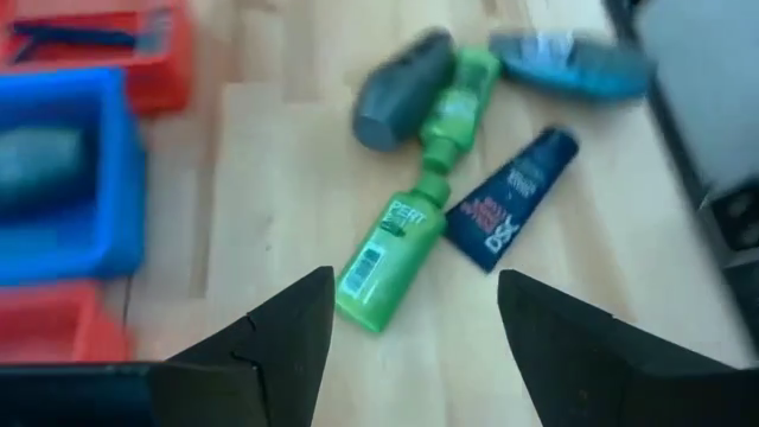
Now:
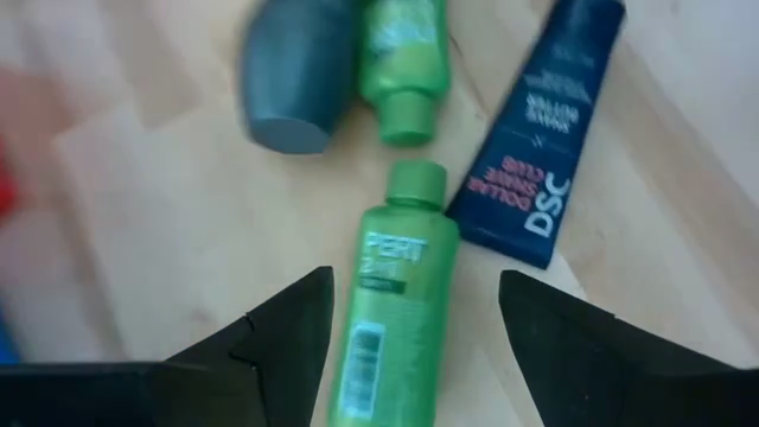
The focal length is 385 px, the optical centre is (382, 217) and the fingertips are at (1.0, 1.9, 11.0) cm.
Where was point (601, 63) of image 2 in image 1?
[558, 169]
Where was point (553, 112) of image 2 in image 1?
[522, 183]
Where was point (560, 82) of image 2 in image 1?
[532, 169]
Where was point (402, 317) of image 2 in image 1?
[397, 249]
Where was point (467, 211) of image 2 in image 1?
[454, 220]
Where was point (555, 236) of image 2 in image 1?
[500, 258]
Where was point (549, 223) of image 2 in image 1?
[499, 245]
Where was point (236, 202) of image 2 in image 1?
[318, 166]
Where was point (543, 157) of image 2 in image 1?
[509, 205]
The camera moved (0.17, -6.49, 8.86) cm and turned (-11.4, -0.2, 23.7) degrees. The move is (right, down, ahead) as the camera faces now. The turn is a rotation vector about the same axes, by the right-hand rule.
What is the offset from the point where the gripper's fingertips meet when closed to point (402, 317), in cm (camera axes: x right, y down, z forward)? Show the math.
Same point in image 1: (397, 249)
Lens distortion: small
Without the rotation = (397, 249) rotated by (11.4, 0.2, -23.7) degrees = (394, 165)
Disparity in y = 165 - 317 = -152 px
Pixels from centre = 165 - 217 = -52 px
Depth = (focal length · move down - pixels from centre · move ahead) / disparity = (385 · (-6.49) - (-52) · 8.86) / (-152) = (-2498.65 - (-460.72)) / (-152) = -2037.93 / (-152) = 13.4 cm
Right of the camera = (x - centre x) · depth / focal length = (402 - 382) · 13.4 / 385 = 0.7 cm
Down from the camera = (y - centre y) · depth / focal length = (317 - 217) · 13.4 / 385 = 3.5 cm
Offset = (right, down, depth) - fingertips = (0.7, 3.5, 13.4) - (1.0, 1.9, 11.0) = (-0.3, 1.6, 2.4) cm
Would closing now pinch that exact spot? no
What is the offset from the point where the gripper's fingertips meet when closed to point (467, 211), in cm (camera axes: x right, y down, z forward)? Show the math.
Same point in image 1: (454, 220)
Lens distortion: small
Without the rotation = (454, 220) rotated by (11.4, 0.2, -23.7) degrees = (436, 114)
Disparity in y = 114 - 211 = -97 px
Pixels from centre = 114 - 217 = -103 px
Depth = (focal length · move down - pixels from centre · move ahead) / disparity = (385 · (-6.49) - (-103) · 8.86) / (-97) = (-2498.65 - (-912.58)) / (-97) = -1586.07 / (-97) = 16.4 cm
Right of the camera = (x - centre x) · depth / focal length = (467 - 382) · 16.4 / 385 = 3.6 cm
Down from the camera = (y - centre y) · depth / focal length = (211 - 217) · 16.4 / 385 = -0.3 cm
Offset = (right, down, depth) - fingertips = (3.6, -0.3, 16.4) - (1.0, 1.9, 11.0) = (2.6, -2.2, 5.4) cm
Would closing now pinch that exact spot? no
